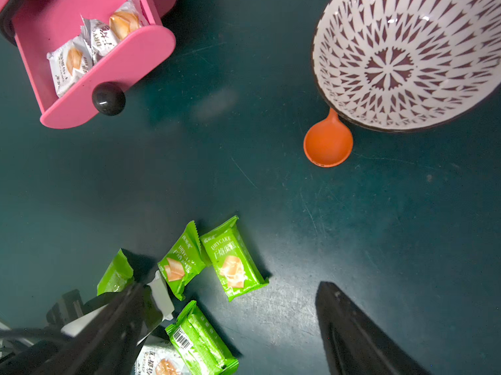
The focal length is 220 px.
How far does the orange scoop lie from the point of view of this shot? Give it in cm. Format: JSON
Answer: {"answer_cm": 21.2}
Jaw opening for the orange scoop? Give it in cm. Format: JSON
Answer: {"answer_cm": 4.5}
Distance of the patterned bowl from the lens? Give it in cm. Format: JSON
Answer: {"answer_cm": 17.9}
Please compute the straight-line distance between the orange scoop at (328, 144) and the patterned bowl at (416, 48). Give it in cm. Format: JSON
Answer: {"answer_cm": 9.4}
